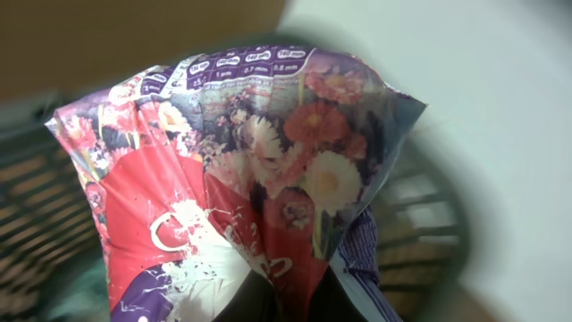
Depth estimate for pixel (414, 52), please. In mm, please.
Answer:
447 mm
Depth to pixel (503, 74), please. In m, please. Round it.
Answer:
0.37 m
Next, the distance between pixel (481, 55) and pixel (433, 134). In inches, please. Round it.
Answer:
6 in
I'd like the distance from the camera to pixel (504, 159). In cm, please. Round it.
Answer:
43 cm
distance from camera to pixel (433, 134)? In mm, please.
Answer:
496 mm
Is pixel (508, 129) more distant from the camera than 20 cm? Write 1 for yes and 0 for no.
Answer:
1
